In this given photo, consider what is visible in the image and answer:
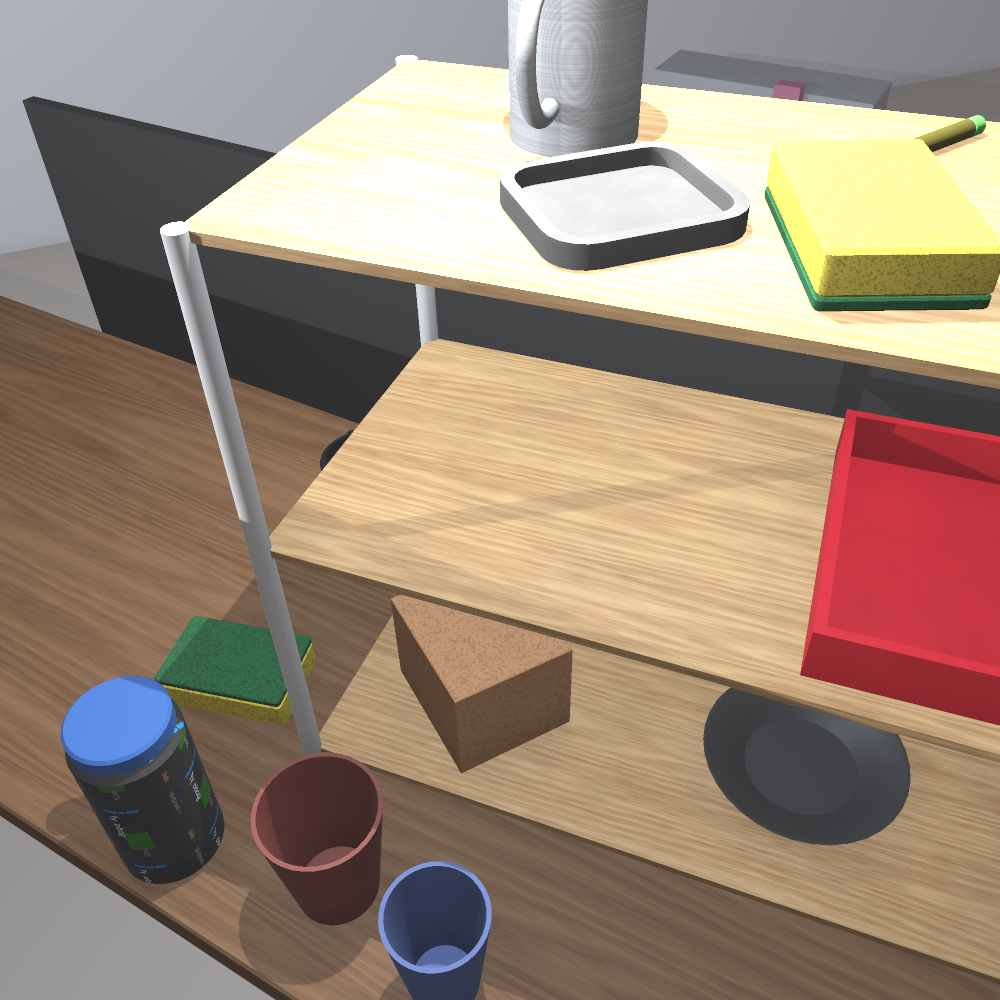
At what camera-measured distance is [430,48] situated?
316.8 centimetres

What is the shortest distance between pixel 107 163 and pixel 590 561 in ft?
3.80

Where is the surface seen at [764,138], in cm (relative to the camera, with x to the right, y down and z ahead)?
(14.5, -19.8, 53.1)

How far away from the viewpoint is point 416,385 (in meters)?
0.74

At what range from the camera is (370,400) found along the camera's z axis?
1.43 m

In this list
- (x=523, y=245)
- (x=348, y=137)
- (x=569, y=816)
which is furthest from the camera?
(x=569, y=816)

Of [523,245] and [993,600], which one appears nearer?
[523,245]

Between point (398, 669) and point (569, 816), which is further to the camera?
point (398, 669)

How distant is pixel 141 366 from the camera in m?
1.16

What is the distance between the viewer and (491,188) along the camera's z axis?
0.49 meters

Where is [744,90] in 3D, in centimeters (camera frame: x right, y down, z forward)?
(73.8, -123.5, 292.3)

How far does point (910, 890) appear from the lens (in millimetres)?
657

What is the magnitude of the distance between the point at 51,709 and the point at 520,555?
0.45 metres

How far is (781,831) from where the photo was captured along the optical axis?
0.67 metres

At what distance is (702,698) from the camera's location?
0.78 meters

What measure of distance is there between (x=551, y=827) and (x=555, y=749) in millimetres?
65

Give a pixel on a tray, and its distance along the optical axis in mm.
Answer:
(621, 204), 467 mm

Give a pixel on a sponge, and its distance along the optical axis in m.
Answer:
(231, 670), 0.779 m

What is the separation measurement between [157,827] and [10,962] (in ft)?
3.40
